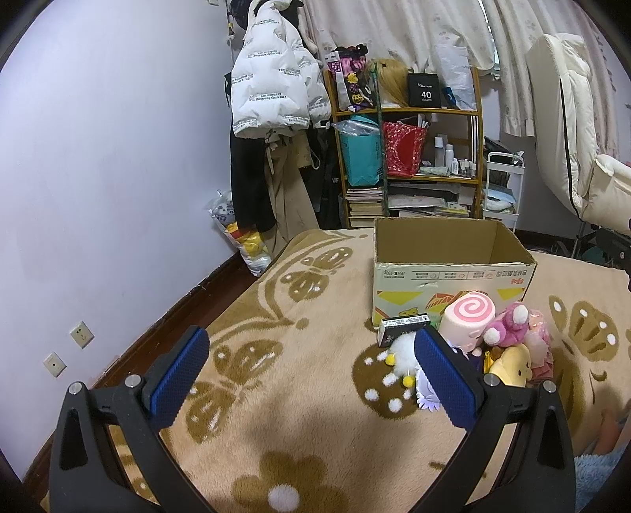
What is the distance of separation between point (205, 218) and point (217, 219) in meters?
0.11

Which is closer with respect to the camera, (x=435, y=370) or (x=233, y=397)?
(x=435, y=370)

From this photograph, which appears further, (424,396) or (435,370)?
(424,396)

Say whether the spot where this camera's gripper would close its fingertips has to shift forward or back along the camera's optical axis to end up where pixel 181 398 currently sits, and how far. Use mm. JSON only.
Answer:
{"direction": "back", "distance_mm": 61}

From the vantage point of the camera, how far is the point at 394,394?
0.826ft

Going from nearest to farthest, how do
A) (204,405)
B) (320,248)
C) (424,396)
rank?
(424,396) → (204,405) → (320,248)

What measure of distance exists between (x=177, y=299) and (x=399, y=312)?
3.613 ft

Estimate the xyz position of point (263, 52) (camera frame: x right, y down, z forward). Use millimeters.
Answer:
(-187, -786, 671)

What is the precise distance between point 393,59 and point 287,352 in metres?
1.25

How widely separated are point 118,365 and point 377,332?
43.79 inches

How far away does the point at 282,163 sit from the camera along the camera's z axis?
3.454ft

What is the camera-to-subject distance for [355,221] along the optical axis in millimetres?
1216

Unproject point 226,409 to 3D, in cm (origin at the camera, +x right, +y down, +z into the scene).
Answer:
(-11.1, 19.6, 25.7)

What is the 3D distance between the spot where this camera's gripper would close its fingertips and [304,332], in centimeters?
24.3

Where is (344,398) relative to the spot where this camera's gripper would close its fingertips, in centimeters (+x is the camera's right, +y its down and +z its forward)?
(4.0, 13.6, 12.7)

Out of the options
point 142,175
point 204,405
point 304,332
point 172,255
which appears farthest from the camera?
point 172,255

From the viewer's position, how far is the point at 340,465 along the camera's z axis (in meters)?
0.18

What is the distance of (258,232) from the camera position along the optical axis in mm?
1171

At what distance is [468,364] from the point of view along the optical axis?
2.71 inches

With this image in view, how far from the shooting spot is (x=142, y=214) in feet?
2.79

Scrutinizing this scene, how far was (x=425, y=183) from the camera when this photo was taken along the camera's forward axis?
104.4 cm

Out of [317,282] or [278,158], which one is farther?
[278,158]

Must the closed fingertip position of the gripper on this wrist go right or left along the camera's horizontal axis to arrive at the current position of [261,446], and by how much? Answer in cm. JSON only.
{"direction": "left", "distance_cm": 5.7}

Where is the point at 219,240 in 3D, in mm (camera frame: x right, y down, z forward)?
(-505, -90, 1255)

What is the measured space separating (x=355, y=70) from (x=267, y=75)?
0.40 meters

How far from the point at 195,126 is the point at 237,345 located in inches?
43.14

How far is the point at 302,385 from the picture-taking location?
0.914ft
